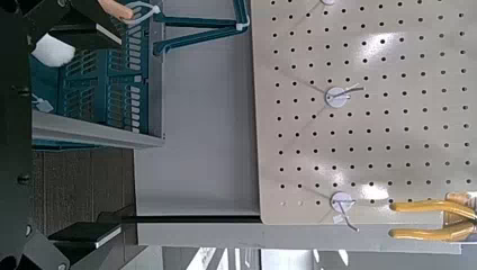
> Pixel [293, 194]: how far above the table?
Around 36 mm.
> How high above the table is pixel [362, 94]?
Around 30 mm.
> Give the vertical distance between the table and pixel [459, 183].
Around 26 mm.
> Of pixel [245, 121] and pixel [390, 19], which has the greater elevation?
Pixel [390, 19].
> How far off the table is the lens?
Around 458 mm.
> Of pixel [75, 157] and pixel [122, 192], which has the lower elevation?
Pixel [122, 192].
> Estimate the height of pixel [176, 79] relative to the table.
Around 0 mm.
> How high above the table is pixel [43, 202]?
Around 195 mm.
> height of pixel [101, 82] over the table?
Around 181 mm.
